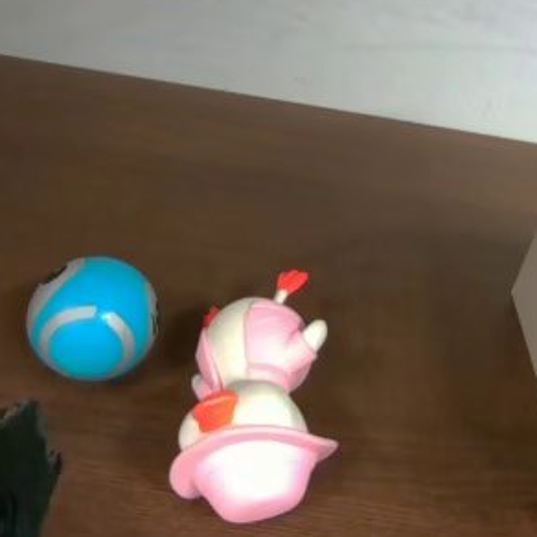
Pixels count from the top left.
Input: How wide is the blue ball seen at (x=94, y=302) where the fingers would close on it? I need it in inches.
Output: About 2.2in
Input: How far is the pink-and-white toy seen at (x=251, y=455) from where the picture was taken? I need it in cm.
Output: About 22.8cm
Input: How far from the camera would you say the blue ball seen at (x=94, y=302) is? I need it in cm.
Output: About 26.6cm
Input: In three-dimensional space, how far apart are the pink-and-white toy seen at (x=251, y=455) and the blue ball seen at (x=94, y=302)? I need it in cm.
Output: About 10.0cm
